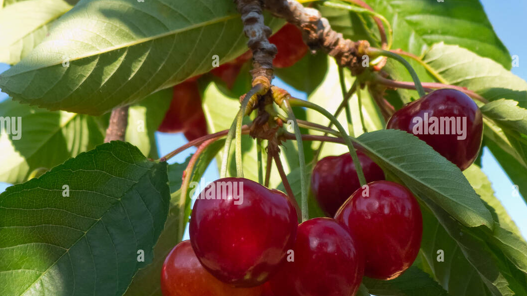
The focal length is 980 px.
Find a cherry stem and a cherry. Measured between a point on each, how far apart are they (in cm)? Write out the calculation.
Cherry stem: pixel (301, 160), depth ≈ 22.1 cm
Cherry: pixel (320, 273), depth ≈ 20.2 cm
Difference in the image plane ≈ 2.4 cm
Depth difference = 22.1 − 20.2 = 1.9 cm
Total distance = √(difference in the image plane² + depth difference²) = √(2.4² + 1.9²) = 3.1 cm
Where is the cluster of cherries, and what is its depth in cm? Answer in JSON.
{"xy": [313, 249], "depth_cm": 20.5}
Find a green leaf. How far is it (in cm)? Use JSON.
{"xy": [142, 29], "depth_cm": 23.4}
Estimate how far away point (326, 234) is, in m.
0.206
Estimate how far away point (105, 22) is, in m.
0.229
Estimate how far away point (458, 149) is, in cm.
23.6
